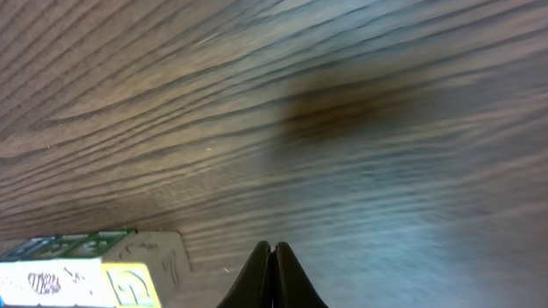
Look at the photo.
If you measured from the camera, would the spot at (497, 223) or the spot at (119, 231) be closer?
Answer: The spot at (497, 223)
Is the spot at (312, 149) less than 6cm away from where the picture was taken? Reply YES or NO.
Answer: NO
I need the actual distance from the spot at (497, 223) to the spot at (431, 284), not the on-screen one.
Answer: 4cm
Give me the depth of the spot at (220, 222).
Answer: 15cm
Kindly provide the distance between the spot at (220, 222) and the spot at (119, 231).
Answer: 7cm
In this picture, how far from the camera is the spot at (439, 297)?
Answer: 14cm
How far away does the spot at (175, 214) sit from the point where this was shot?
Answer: 16cm
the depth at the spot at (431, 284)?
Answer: 14cm
